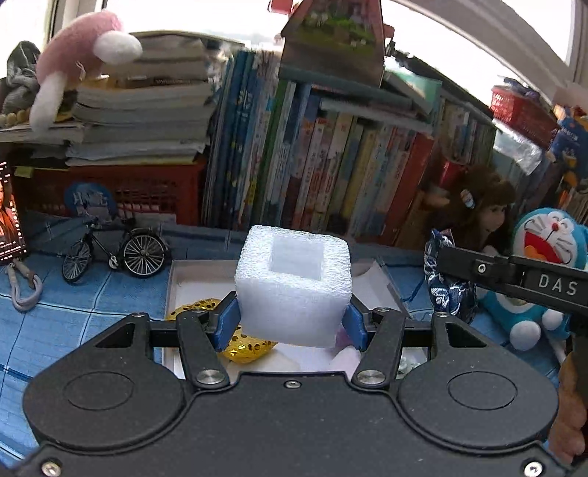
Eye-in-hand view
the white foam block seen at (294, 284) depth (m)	0.122
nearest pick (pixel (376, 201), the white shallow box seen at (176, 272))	white shallow box seen at (176, 272)
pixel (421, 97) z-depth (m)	0.379
